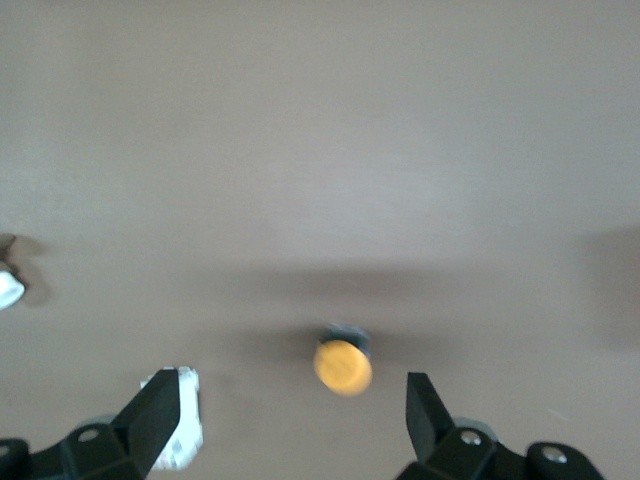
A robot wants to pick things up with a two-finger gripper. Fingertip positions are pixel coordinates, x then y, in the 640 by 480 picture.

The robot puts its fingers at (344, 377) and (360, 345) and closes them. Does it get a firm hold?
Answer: No

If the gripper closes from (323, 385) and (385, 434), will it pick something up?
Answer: No

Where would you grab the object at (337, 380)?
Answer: [[306, 349], [380, 363]]

